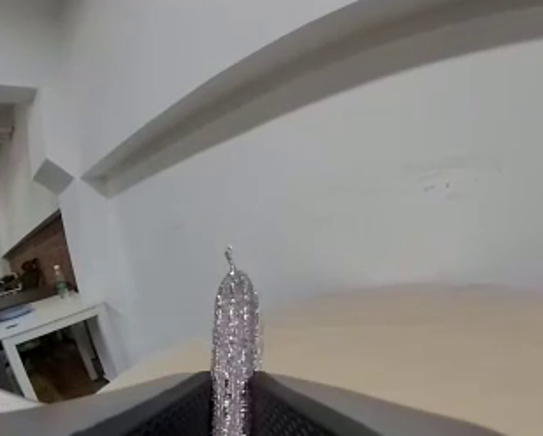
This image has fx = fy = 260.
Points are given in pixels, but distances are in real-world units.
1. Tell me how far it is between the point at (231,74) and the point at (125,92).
55.7 cm
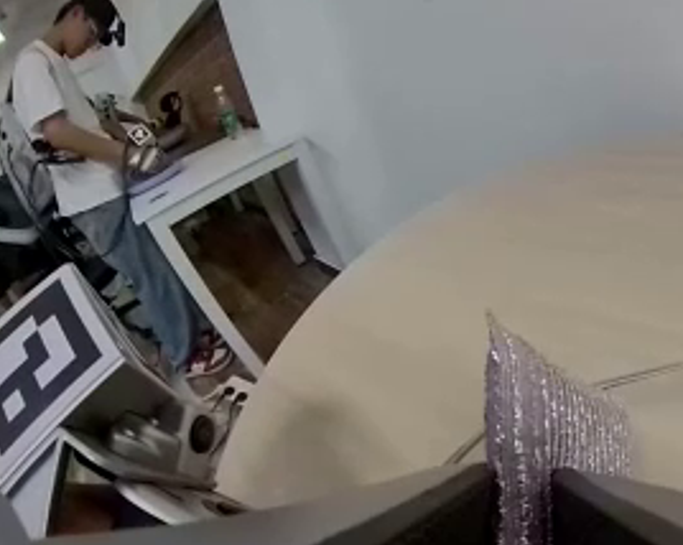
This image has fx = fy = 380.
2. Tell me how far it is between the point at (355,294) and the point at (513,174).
30.6 cm
